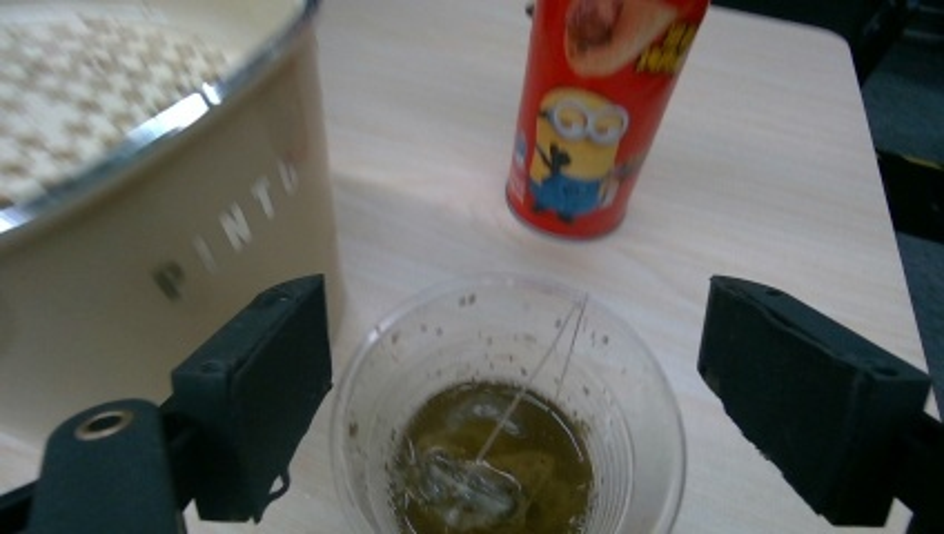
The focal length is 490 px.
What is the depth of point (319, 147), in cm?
16.2
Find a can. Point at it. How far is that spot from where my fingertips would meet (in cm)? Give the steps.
Where the fingertips would meet: at (509, 294), depth ≈ 11.2 cm
Can: at (611, 45), depth ≈ 17.4 cm
Ahead = object depth − fingertip depth = 17.4 − 11.2 = 6.2 cm
Right of the fingertips ≈ 4.2 cm
Down from the fingertips ≈ -8.6 cm
Distance = √(ahead² + right² + down²) = √(6.2² + 4.2² + (-8.6)²) = 11.4 cm
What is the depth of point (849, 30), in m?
0.91
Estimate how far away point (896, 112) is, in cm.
156.3
